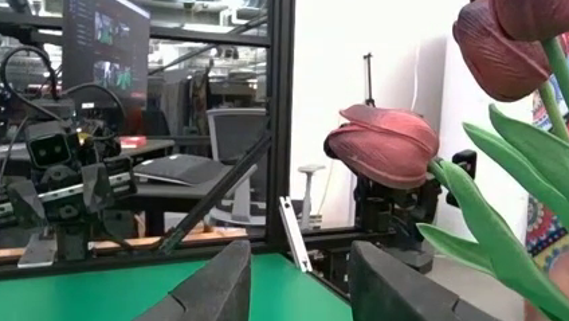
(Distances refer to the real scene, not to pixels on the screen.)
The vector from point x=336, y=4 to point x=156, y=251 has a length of 9.6 feet.
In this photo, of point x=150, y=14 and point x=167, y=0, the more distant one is point x=167, y=0.
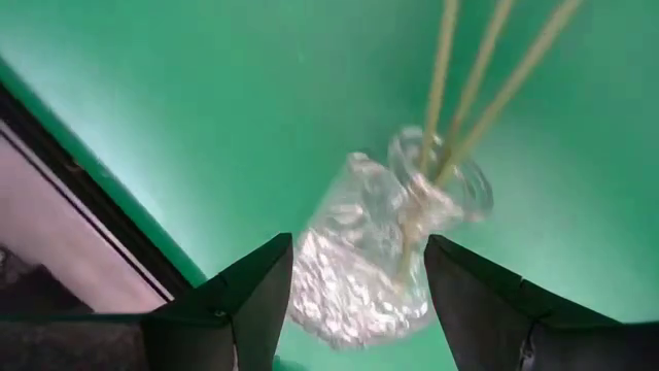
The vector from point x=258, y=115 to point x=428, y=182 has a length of 0.3 feet.
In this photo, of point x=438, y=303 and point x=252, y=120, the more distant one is point x=252, y=120.
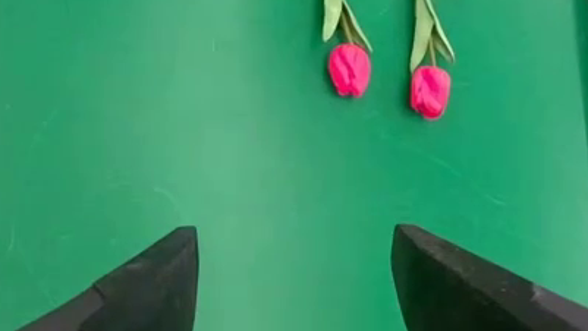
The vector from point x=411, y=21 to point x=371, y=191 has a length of 0.6 feet.
